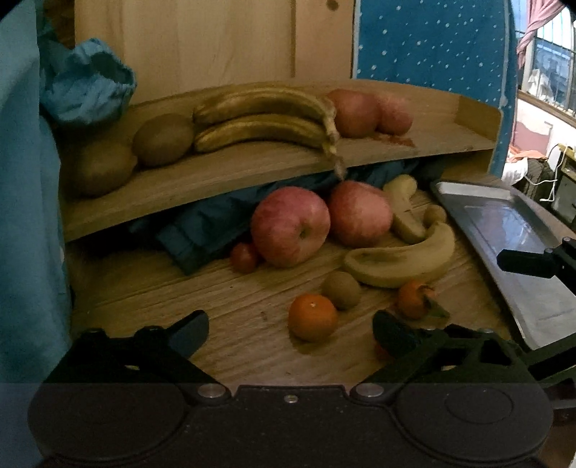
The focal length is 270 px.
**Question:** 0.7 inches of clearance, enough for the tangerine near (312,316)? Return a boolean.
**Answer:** False

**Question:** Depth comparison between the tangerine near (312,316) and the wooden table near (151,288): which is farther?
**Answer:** The wooden table

